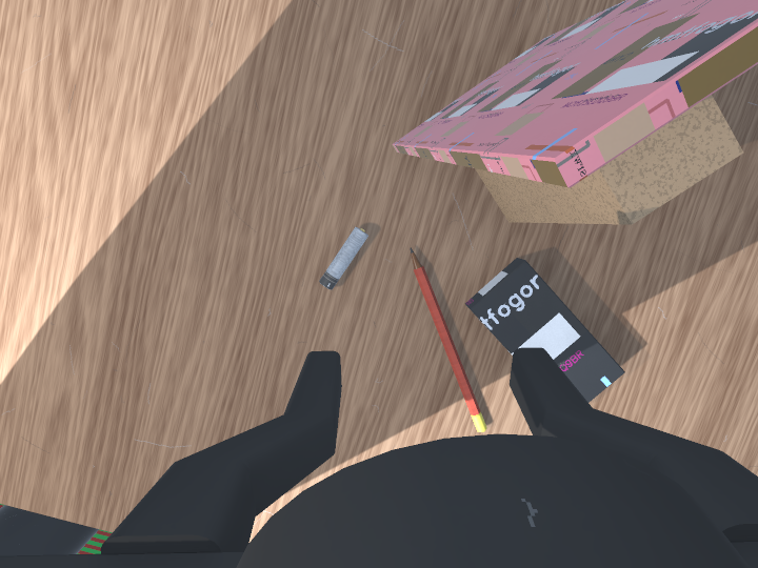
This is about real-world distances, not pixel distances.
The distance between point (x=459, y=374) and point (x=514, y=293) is 6.7 cm.
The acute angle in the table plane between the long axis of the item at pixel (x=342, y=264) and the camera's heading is 30 degrees.
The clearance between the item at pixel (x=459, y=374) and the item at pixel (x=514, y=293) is 1.7 cm.
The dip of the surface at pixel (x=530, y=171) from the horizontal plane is 90 degrees.
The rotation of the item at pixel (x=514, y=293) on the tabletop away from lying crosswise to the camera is 47 degrees.
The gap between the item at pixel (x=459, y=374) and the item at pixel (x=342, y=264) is 2.8 cm.
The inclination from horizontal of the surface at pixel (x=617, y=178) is 0 degrees.
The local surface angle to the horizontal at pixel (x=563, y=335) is 0 degrees.
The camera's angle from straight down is 8 degrees.
